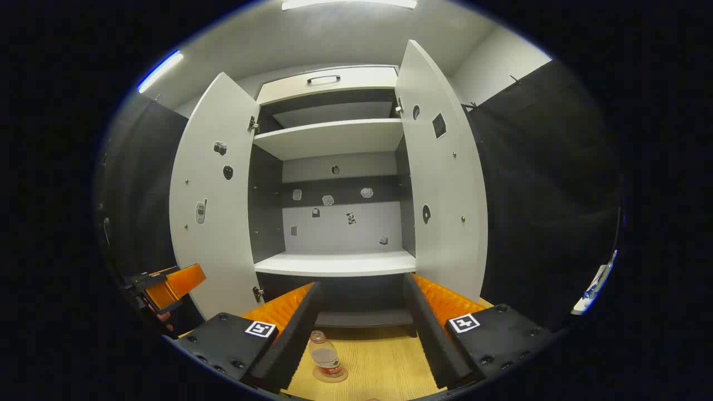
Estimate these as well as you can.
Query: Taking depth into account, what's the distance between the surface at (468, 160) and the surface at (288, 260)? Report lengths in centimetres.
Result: 63.3 centimetres
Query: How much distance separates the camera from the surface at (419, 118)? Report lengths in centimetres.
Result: 36.1 centimetres
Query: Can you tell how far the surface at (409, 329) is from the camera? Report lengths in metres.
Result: 0.561 metres
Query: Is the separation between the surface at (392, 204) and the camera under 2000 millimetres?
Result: yes
